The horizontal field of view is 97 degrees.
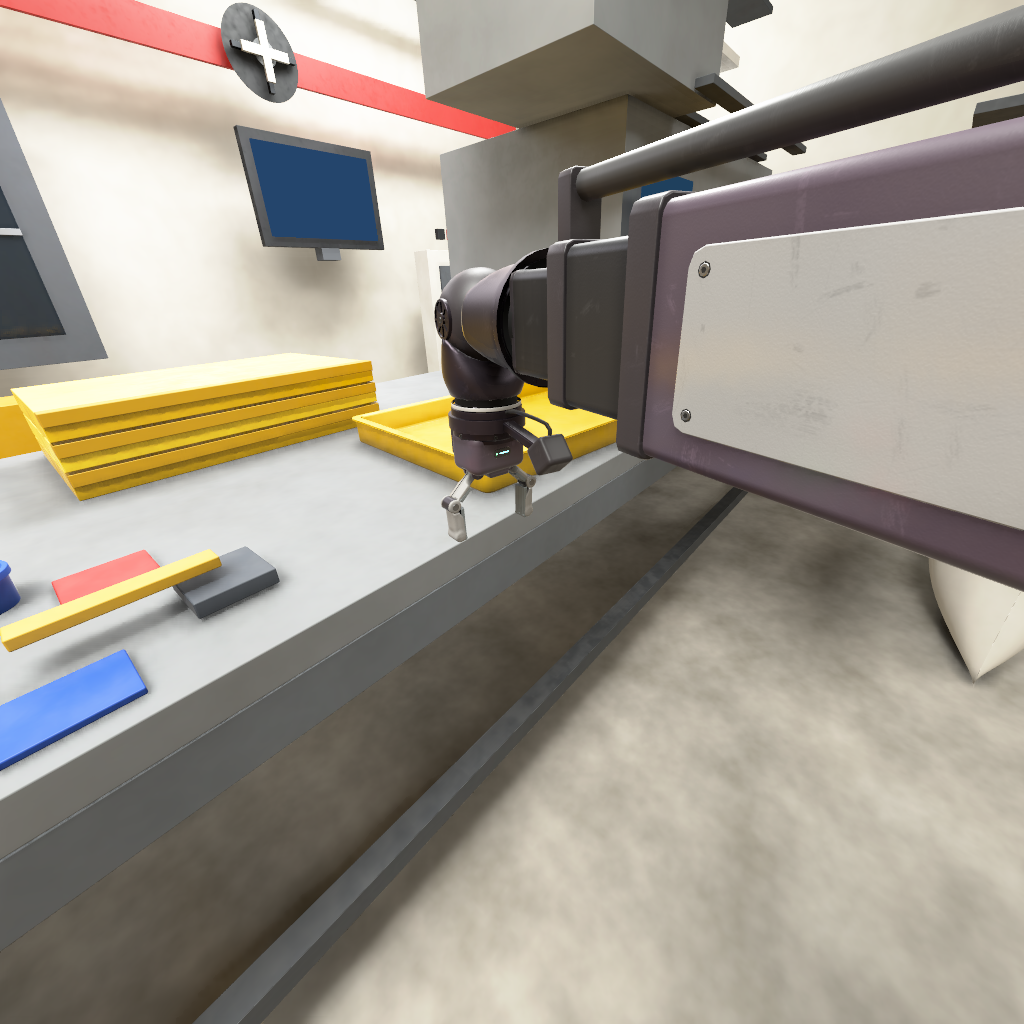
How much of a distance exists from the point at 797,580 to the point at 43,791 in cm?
223.2

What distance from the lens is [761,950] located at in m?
0.876

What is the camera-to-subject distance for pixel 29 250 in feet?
7.762

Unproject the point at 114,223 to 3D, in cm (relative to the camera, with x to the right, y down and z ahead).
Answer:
(-249.8, -181.3, 285.6)

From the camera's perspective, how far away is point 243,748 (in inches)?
18.26

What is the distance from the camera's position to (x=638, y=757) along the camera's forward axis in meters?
1.242

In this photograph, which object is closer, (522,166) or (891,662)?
(891,662)

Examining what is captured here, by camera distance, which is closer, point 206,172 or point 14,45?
point 14,45

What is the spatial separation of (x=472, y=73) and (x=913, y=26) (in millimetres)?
3796

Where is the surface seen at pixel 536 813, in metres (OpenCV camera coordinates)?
(0.060, 0.744, 1.122)

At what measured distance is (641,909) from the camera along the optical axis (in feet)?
3.088

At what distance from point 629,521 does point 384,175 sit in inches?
152.63

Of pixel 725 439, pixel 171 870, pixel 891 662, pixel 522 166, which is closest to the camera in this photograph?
pixel 725 439

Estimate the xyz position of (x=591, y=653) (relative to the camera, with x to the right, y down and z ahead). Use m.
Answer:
(0.217, 0.386, 1.238)

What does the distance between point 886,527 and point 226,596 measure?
23.02 inches

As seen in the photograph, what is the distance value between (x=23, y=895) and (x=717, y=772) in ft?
4.285

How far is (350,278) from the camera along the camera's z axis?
4067mm

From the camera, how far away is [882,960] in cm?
85.6

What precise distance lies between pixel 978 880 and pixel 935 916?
15.0 cm

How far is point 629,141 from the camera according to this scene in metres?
1.503

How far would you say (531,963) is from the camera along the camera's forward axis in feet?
2.865

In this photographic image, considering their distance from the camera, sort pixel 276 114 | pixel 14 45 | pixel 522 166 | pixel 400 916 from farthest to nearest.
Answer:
pixel 276 114 → pixel 14 45 → pixel 522 166 → pixel 400 916

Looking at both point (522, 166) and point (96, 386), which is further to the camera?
point (522, 166)
